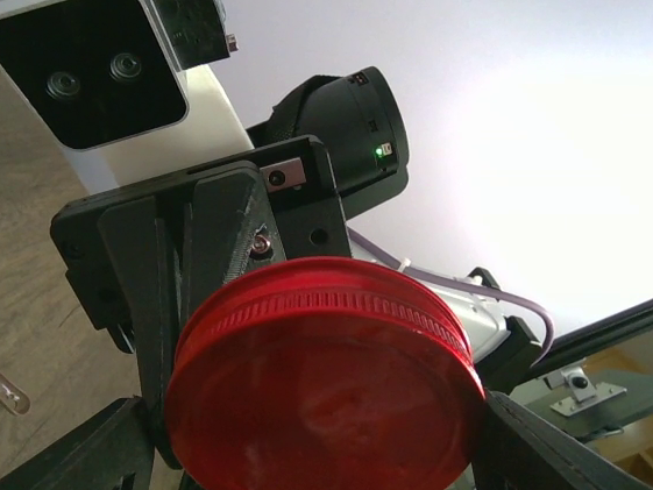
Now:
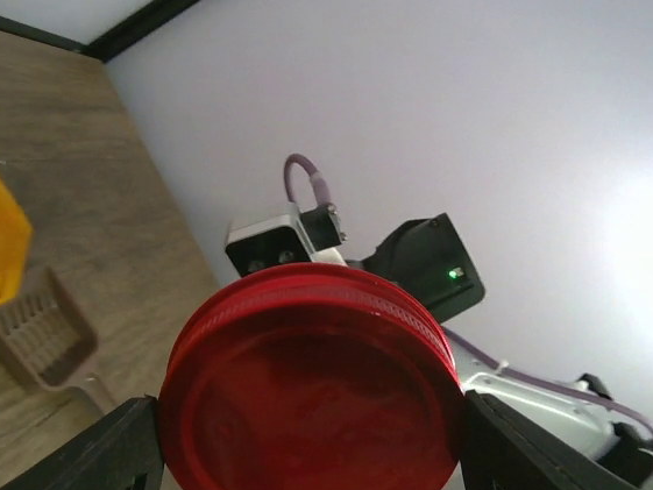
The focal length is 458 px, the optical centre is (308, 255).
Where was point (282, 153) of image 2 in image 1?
hidden
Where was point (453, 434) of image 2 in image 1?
on the gripper
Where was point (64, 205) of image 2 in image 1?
out of view
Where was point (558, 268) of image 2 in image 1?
[458, 195]
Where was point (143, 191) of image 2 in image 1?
[9, 125]
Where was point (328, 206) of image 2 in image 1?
moved
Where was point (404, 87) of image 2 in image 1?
[302, 8]
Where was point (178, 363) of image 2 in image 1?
on the gripper
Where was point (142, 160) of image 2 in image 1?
[4, 89]
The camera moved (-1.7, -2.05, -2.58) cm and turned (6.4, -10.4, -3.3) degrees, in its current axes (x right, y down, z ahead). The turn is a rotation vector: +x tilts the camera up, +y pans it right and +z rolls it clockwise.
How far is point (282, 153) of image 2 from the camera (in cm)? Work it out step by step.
In image 1: hidden, so can't triangulate
Depth ≈ 77.0 cm
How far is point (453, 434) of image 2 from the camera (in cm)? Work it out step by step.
In image 1: it moves with the camera, so can't triangulate
Depth ≈ 8.9 cm
